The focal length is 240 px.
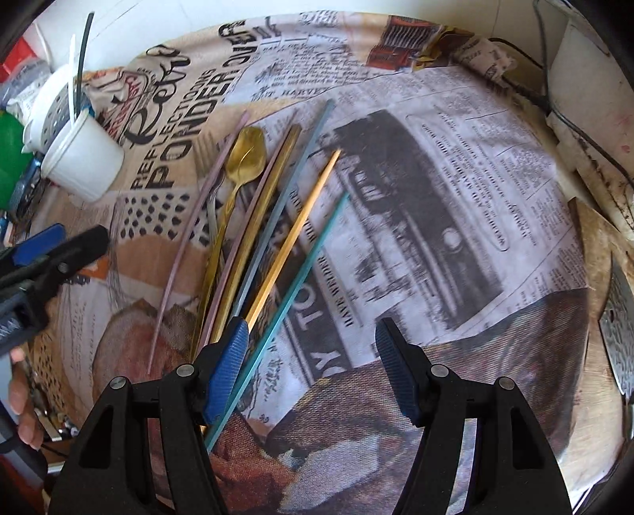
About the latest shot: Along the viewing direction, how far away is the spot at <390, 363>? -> 3.6 inches
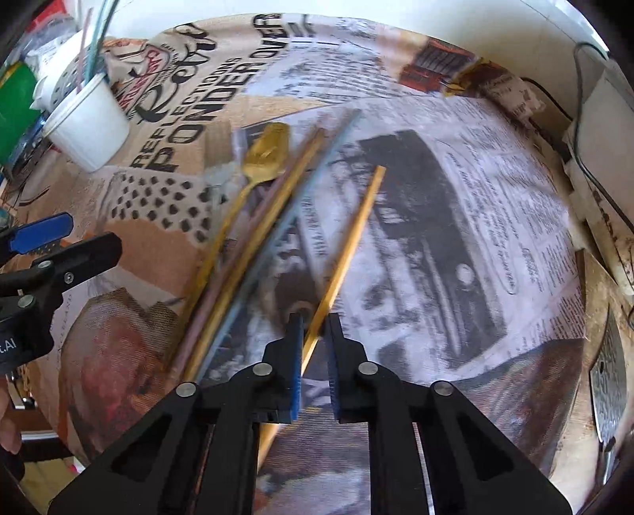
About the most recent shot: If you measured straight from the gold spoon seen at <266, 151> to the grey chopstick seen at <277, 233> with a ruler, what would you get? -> 2.4 inches
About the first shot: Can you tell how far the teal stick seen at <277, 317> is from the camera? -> 5.5 inches
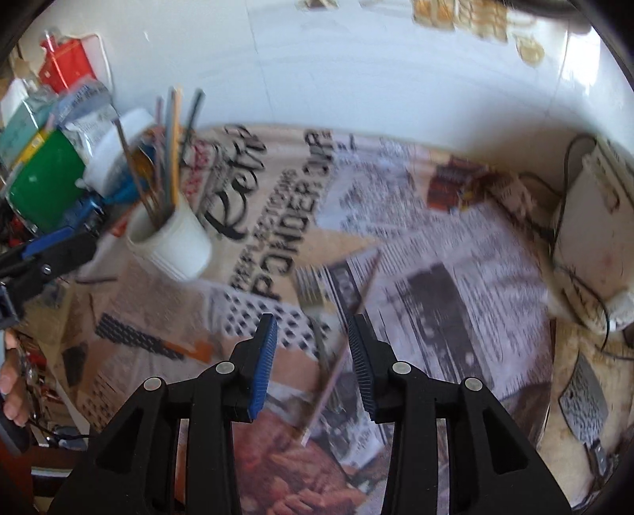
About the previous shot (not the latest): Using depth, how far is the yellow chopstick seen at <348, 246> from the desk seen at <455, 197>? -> 3.5 inches
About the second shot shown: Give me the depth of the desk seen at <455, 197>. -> 5.8 inches
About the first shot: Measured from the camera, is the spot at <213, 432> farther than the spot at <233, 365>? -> Yes
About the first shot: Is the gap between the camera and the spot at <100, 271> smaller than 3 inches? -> No
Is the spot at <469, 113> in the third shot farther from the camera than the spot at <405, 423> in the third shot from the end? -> Yes
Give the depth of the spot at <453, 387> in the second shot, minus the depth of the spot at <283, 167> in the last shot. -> -12.7 inches
